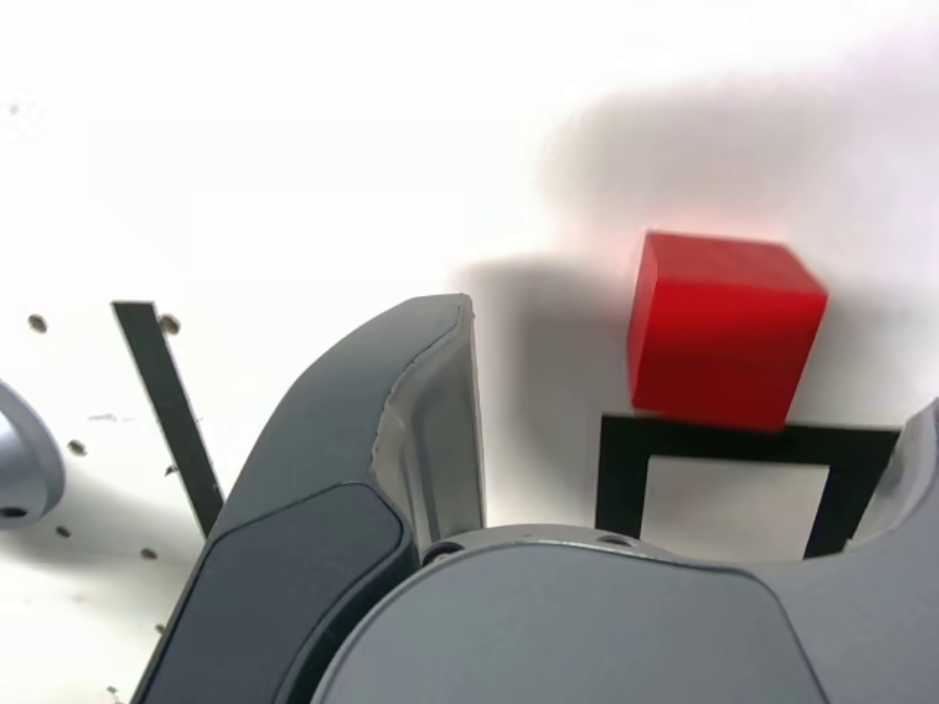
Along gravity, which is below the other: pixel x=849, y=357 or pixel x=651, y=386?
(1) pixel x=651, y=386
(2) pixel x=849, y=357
2

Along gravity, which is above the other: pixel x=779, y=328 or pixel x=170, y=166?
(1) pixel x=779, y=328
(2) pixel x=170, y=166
1

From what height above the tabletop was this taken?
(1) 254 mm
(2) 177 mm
2

